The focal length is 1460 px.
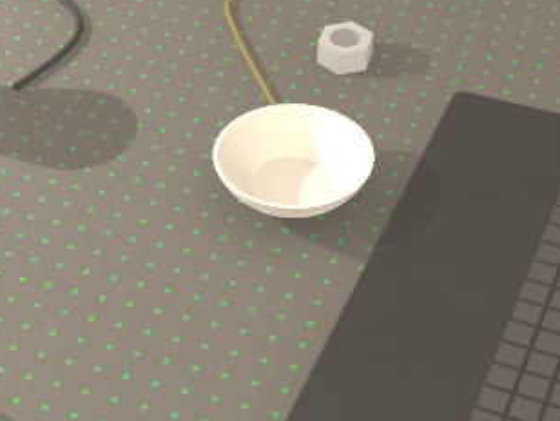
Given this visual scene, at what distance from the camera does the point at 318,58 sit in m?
1.15

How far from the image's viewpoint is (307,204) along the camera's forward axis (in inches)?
40.51

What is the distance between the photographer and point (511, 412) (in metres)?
0.89

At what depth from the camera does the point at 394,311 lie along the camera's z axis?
3.100 ft

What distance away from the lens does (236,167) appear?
3.425ft

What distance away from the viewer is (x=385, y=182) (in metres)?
1.05

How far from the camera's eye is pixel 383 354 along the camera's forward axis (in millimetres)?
918

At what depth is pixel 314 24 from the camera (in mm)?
1193
